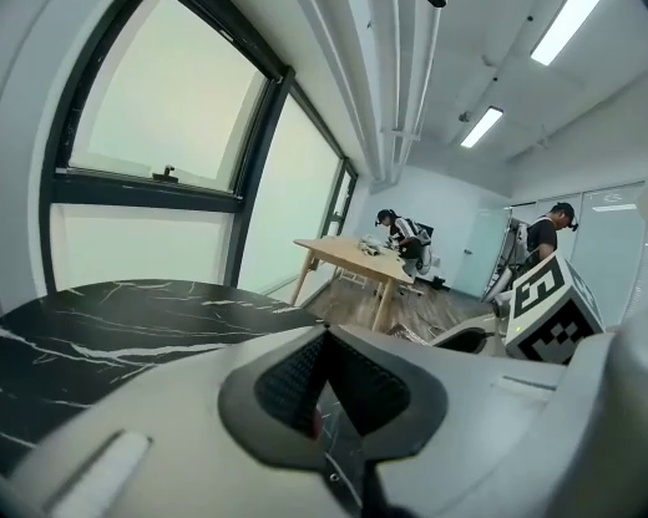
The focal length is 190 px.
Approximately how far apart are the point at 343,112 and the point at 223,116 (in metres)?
0.949

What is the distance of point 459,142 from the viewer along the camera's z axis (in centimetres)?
301.2

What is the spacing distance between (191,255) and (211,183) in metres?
0.397

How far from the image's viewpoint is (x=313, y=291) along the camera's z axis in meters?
2.222

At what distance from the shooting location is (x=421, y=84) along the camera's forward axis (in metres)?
0.841

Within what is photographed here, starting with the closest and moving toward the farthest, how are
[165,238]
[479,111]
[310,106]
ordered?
1. [165,238]
2. [310,106]
3. [479,111]

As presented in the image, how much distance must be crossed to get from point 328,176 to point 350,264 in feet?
5.013

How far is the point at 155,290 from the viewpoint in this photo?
36.1cm

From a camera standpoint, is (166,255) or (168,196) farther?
(166,255)

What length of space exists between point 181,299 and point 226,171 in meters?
0.800

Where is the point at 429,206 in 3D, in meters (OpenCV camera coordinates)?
(2.342, -1.129, 3.723)

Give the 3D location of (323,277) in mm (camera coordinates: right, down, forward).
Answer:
(-10, 267, 2765)

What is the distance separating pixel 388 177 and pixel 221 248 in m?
3.699

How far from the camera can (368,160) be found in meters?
2.449

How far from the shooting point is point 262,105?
80.9 cm

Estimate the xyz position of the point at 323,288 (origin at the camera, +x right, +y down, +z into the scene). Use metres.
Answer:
(-0.009, 0.397, 2.543)

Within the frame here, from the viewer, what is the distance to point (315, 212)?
7.508 feet

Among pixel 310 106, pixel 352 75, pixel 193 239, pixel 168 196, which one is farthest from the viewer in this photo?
pixel 310 106

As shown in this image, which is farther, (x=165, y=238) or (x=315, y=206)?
(x=315, y=206)

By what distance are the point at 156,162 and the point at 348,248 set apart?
4.490 feet

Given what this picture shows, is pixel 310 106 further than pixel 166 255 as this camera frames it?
Yes

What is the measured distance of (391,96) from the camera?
1.085 meters

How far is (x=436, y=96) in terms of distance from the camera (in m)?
2.061
